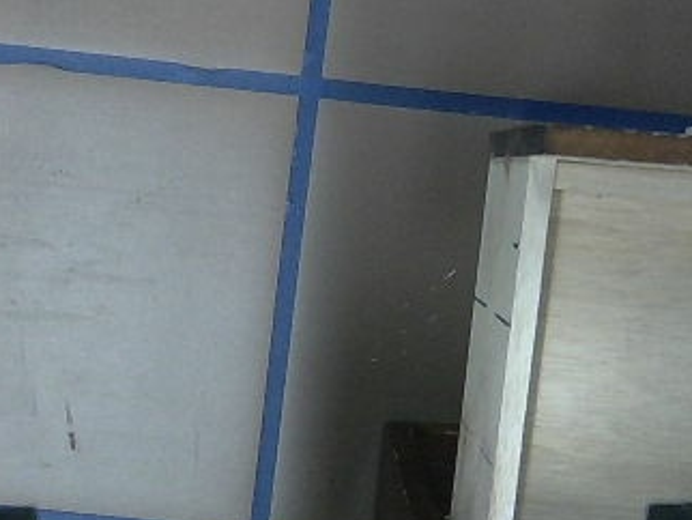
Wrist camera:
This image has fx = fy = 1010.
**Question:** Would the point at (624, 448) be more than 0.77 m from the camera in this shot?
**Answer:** No

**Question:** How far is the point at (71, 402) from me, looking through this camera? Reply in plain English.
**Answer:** Around 0.508 m.

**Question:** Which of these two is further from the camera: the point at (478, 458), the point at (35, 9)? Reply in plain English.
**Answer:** I think the point at (35, 9).

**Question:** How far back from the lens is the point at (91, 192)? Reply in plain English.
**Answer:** I'd say 0.491 m.

